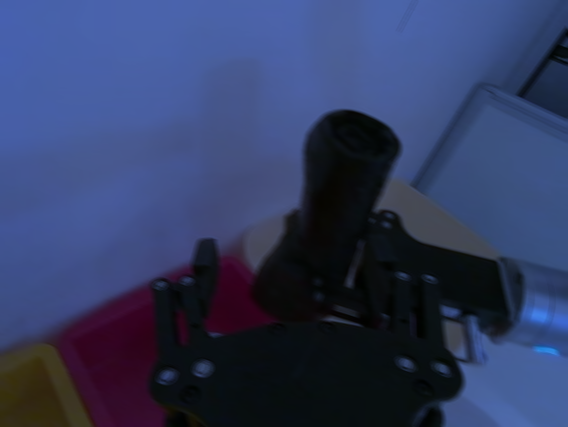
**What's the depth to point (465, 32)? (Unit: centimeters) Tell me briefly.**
Looks like 49.1 cm.

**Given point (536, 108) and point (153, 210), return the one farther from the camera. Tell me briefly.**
point (536, 108)

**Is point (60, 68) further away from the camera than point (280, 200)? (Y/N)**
N.

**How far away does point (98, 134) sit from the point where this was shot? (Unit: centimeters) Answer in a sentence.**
Its depth is about 21.0 cm.

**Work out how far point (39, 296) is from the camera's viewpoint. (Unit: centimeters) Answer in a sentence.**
The depth is 25.8 cm.

